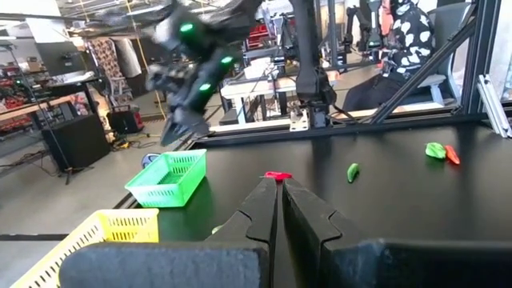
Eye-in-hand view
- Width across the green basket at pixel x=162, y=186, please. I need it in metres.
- 0.169 meters
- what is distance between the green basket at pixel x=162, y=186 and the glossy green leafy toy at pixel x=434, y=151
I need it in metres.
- 0.513 meters
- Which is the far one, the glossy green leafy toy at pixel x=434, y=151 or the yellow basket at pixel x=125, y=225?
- the glossy green leafy toy
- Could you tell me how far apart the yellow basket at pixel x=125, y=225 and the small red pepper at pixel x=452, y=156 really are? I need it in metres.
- 0.577 meters
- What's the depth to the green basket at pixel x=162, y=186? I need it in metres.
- 0.459 meters
